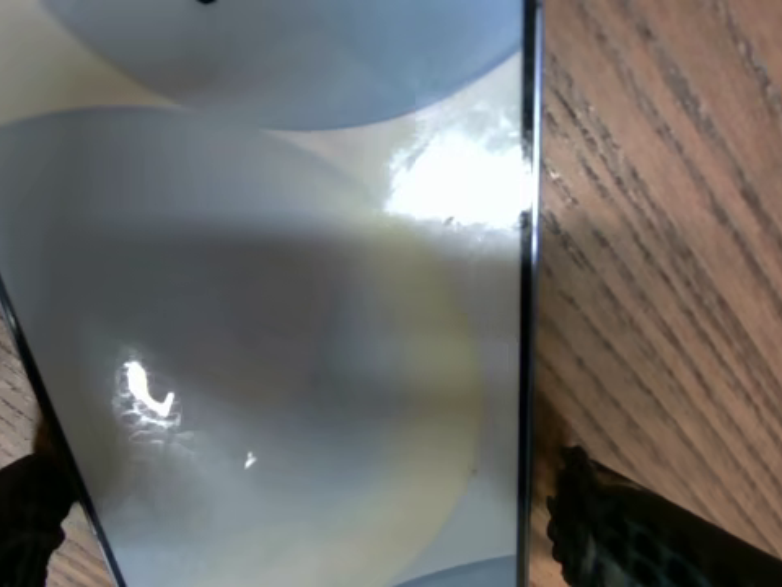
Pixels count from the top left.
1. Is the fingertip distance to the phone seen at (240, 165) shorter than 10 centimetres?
yes
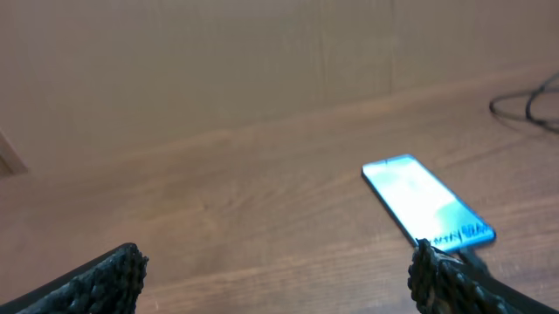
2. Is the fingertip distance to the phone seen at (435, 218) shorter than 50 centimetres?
yes
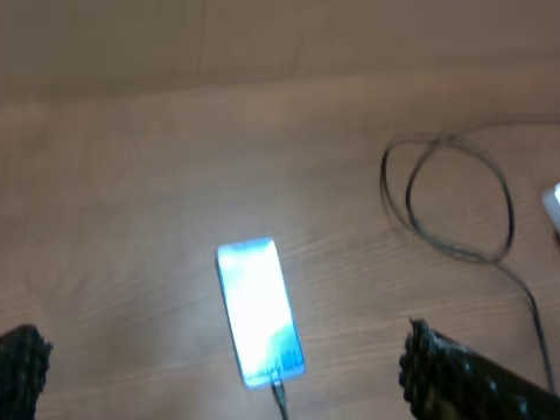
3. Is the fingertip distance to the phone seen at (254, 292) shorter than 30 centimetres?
no
